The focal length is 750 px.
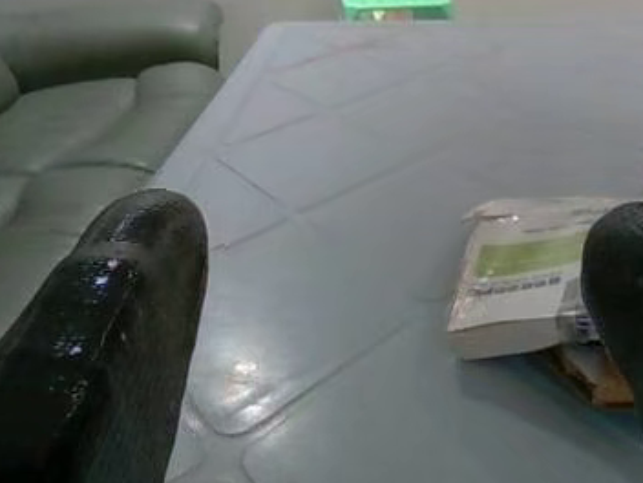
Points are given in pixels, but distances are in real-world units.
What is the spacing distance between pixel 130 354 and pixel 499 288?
24.4 centimetres

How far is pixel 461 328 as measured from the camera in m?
0.285

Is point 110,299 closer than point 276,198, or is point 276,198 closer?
point 110,299

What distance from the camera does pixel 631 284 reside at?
0.092m

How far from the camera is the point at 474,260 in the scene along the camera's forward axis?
0.320m

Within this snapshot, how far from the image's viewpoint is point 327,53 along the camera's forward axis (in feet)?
2.515

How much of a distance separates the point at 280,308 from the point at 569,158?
0.226 metres

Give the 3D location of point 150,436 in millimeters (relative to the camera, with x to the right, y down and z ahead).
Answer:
(-17, 20, 78)

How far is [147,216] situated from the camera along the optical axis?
9.4cm

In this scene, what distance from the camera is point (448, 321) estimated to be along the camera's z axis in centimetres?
30.6

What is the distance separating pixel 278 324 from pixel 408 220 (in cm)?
10.9

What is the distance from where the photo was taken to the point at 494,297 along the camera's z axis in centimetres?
29.5

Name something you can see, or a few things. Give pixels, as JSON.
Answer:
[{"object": "small green plastic stool", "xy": [397, 2]}]

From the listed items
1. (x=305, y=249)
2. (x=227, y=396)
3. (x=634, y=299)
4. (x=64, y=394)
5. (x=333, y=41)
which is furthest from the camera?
(x=333, y=41)

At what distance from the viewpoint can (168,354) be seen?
0.278 ft

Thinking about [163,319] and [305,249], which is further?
[305,249]

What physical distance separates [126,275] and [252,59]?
70.0cm

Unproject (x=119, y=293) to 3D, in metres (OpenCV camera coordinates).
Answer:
(-0.020, 0.005, 0.075)
